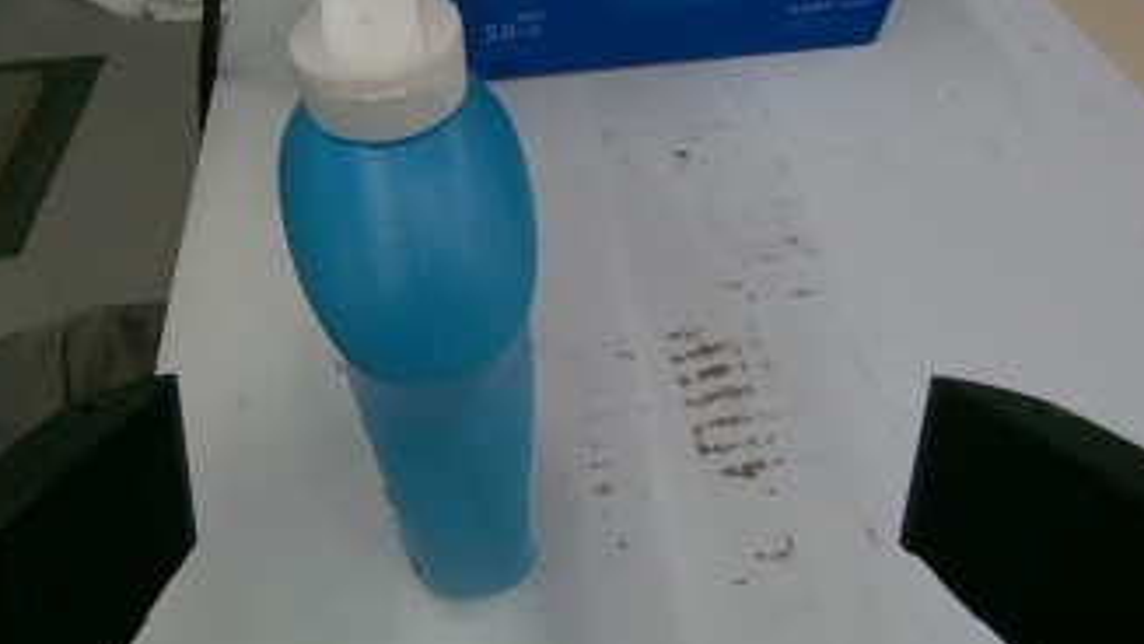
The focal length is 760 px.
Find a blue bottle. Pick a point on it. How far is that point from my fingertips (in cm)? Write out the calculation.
Where the fingertips would meet: pixel (534, 404), depth ≈ 11.2 cm
Blue bottle: pixel (425, 313), depth ≈ 14.5 cm
Ahead = object depth - fingertip depth = 14.5 - 11.2 = 3.3 cm
Right of the fingertips ≈ -1.8 cm
Down from the fingertips ≈ -1.5 cm
Straight-line distance = √(ahead² + right² + down²) = √(3.3² + (-1.8)² + (-1.5)²) = 4.0 cm
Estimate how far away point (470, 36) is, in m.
0.410
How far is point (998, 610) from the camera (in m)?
0.082
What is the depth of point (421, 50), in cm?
13.5
